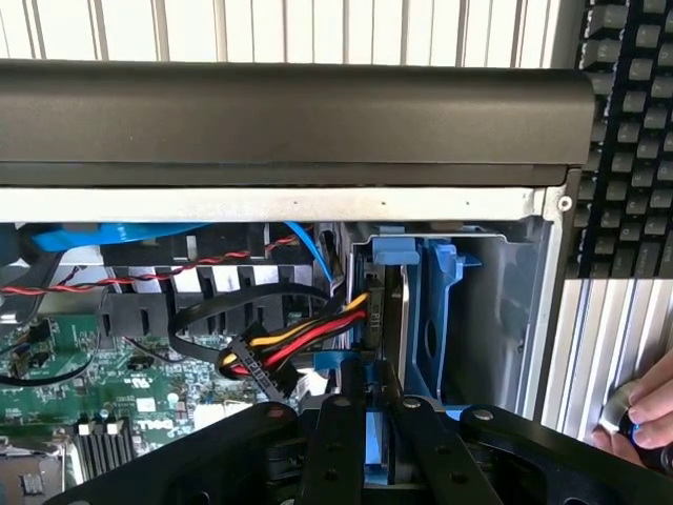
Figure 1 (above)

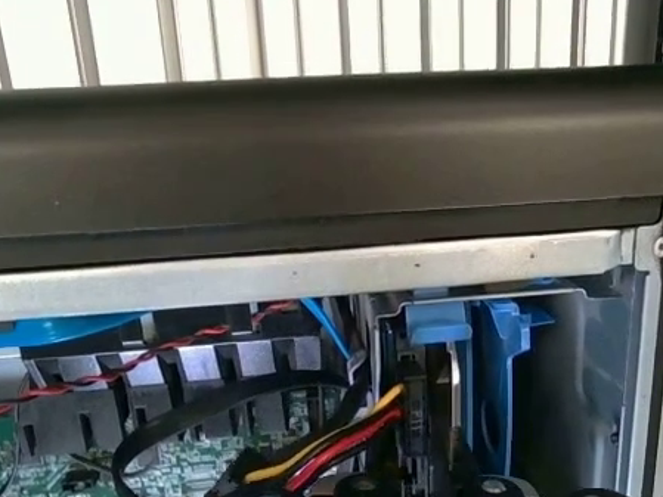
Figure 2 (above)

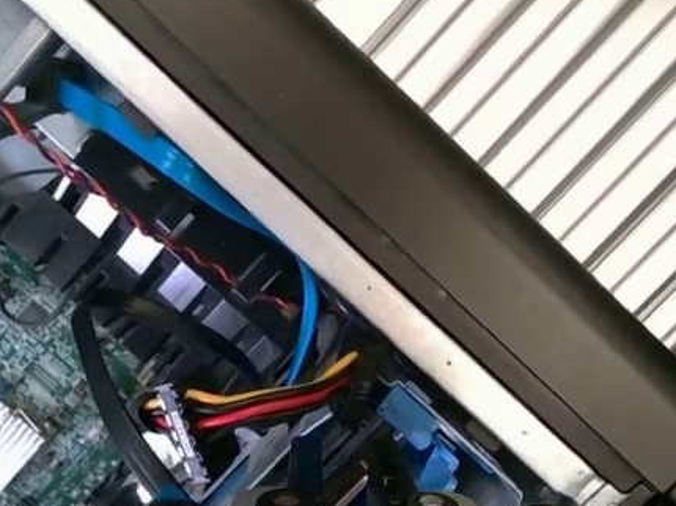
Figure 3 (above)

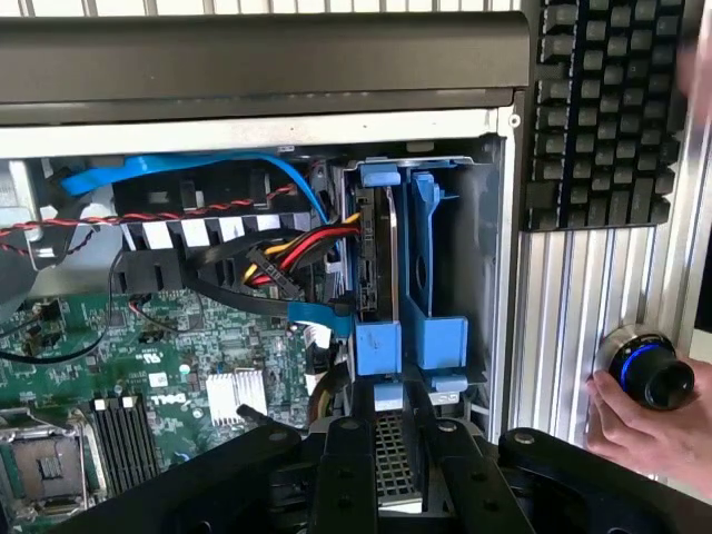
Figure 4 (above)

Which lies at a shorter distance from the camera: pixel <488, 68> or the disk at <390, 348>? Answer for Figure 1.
Pixel <488, 68> is nearer the lens.
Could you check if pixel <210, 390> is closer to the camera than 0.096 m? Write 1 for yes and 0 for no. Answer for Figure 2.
0
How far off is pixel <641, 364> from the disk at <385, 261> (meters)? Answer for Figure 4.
I'd say 0.314 m.
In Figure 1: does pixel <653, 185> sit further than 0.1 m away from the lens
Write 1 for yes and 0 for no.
1
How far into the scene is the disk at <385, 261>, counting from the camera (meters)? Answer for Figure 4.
0.208 m.
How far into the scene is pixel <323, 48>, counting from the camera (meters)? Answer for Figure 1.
Its depth is about 0.285 m.
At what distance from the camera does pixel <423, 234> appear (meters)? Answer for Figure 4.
Depth: 0.234 m.
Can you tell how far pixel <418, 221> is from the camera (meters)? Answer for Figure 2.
0.133 m, roughly.
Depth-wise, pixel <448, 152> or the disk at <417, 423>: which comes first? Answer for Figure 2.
It's pixel <448, 152>.
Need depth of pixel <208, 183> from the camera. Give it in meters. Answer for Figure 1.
Close to 0.130 m.
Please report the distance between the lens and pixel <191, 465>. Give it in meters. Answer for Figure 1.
It's 0.081 m away.
